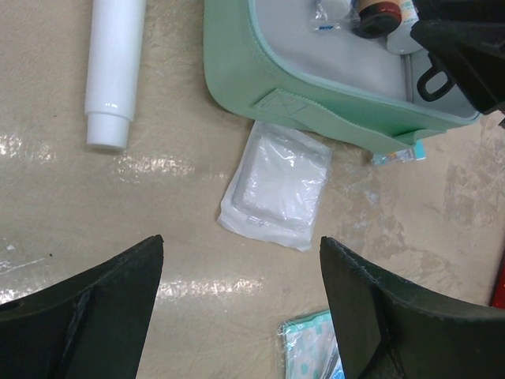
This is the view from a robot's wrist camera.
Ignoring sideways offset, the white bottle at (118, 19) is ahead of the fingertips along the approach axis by 137 mm.
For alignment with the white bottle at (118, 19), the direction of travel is left.
